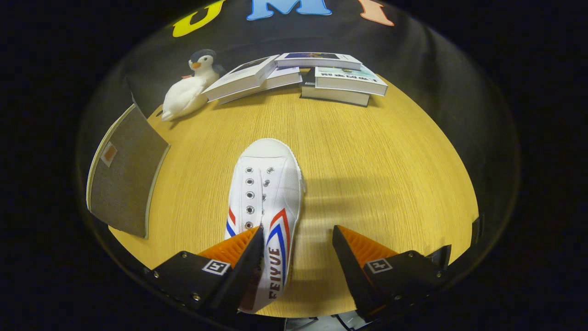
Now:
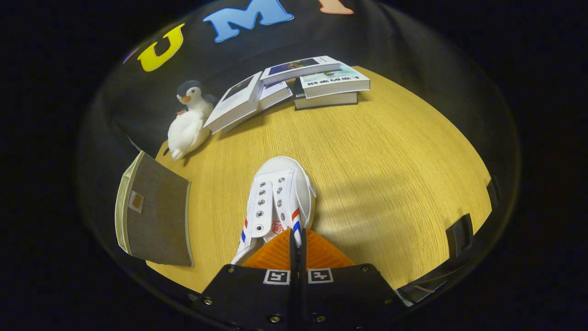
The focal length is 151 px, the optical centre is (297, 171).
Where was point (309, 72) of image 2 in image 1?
[327, 64]
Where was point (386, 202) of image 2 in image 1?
[371, 213]
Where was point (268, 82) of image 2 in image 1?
[281, 64]
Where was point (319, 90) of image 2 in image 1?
[331, 83]
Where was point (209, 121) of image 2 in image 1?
[209, 88]
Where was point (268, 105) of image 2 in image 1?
[273, 85]
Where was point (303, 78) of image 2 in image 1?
[318, 68]
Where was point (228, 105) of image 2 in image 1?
[233, 77]
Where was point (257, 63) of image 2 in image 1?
[278, 47]
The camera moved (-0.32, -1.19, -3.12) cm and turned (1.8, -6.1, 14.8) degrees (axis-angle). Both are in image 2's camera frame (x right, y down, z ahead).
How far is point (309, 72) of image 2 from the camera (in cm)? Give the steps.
In image 1: (327, 64)
Lens distortion: too large to triangulate
Estimated depth ≈ 33.1 cm
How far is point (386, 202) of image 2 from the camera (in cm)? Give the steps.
In image 1: (371, 213)
Lens distortion: too large to triangulate
Estimated depth ≈ 18.9 cm
